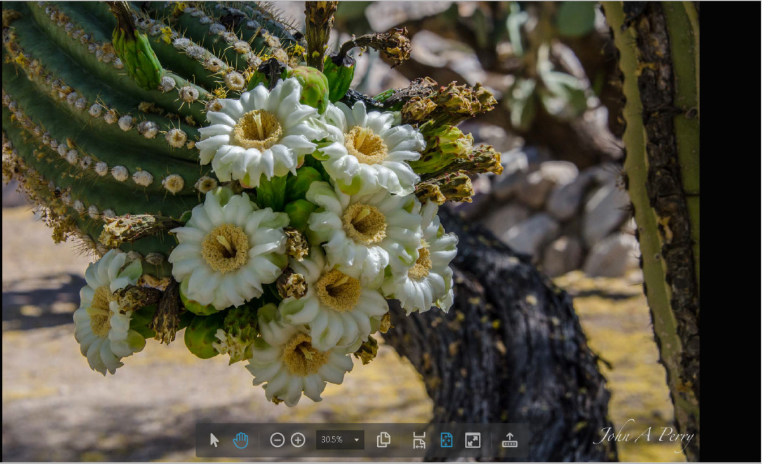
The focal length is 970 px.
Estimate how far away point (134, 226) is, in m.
0.66
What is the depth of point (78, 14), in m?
0.76
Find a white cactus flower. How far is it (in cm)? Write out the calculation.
Location: (258, 133)
Edges: (200, 160), (315, 109)
Size in the image = √((315 - 200)² + (160 - 109)²) = 126 px
True size ≈ 8.5 cm
Distance from the camera = focal length · true size / size in the image = 970 · 8.5 / 126 = 65.4 cm
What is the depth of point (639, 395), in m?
1.55
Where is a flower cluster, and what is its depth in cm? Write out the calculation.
Location: (291, 242)
Edges: (99, 370), (425, 148)
Size in the image = √((425 - 99)² + (370 - 148)²) = 394 px
True size ≈ 27.2 cm
Distance from the camera = focal length · true size / size in the image = 970 · 27.2 / 394 = 67.0 cm
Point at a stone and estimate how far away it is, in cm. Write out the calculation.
Location: (604, 213)
Edges: (585, 244), (618, 188)
Size in the image = √((618 - 585)² + (244 - 188)²) = 65 px
True size ≈ 14.8 cm
Distance from the camera = focal length · true size / size in the image = 970 · 14.8 / 65 = 220.9 cm
